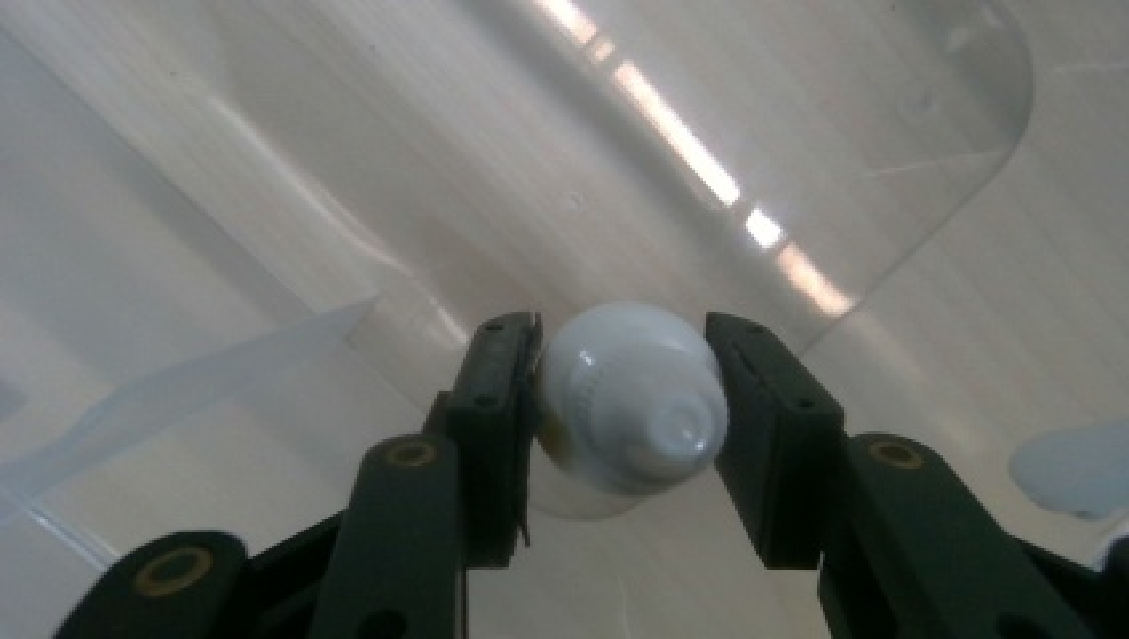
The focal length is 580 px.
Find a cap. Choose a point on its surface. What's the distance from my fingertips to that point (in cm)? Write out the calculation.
Where the fingertips would meet: at (609, 353), depth ≈ 11.2 cm
Cap: at (635, 400), depth ≈ 7.5 cm
Forward = object depth − fingertip depth = 7.5 − 11.2 = -3.7 cm
Right of the fingertips ≈ 0.0 cm
Down from the fingertips ≈ 0.4 cm
Distance = √(forward² + right² + down²) = √((-3.7)² + 0.0² + 0.4²) = 3.7 cm
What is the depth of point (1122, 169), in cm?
15.0
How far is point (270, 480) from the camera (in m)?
0.170
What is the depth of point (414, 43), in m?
0.145
